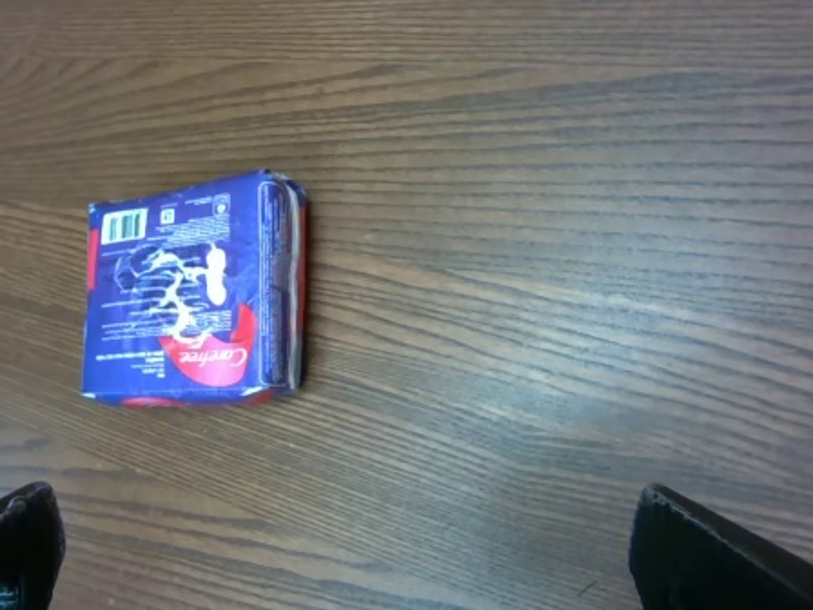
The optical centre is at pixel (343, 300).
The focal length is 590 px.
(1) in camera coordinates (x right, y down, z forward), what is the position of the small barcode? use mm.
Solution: (-127, -44, 341)
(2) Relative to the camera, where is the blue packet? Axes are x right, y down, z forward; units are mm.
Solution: (-79, 19, 310)
